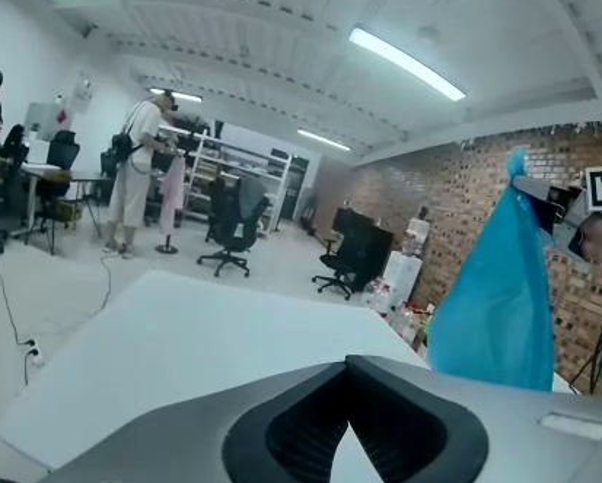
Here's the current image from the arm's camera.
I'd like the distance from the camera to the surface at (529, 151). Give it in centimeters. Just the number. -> 120.7
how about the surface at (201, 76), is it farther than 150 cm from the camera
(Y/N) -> Y
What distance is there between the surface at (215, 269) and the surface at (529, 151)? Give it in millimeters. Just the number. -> 3436
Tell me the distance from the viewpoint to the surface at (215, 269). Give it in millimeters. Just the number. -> 2563
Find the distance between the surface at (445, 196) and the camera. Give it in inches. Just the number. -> 86.1
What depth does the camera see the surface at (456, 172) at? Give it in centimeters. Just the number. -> 206.4
